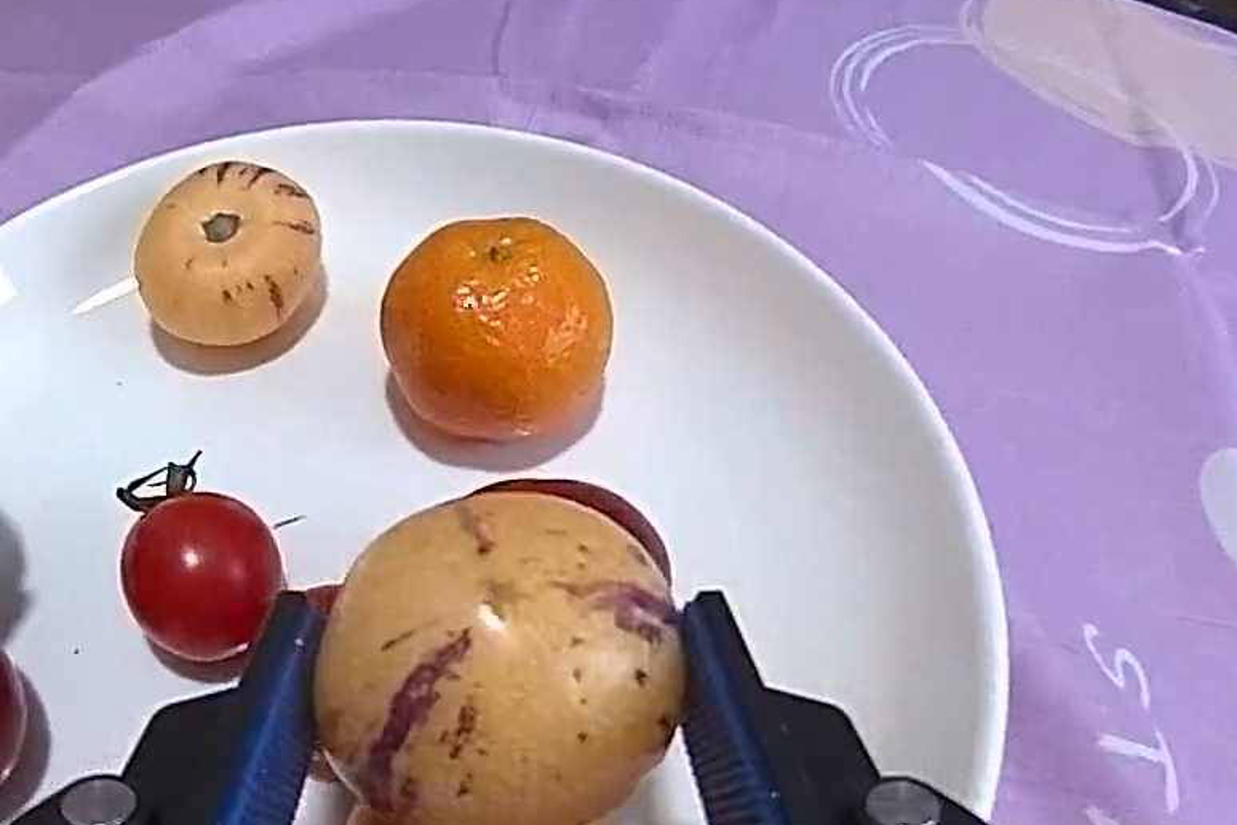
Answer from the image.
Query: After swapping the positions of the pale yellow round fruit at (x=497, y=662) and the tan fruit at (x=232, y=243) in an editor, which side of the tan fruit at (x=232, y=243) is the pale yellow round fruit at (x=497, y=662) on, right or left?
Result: Left
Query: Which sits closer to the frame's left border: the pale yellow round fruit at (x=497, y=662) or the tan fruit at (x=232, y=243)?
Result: The tan fruit
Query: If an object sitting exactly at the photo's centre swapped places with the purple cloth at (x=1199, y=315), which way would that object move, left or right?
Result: Right
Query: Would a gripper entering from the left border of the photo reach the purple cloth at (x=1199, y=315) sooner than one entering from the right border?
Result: No
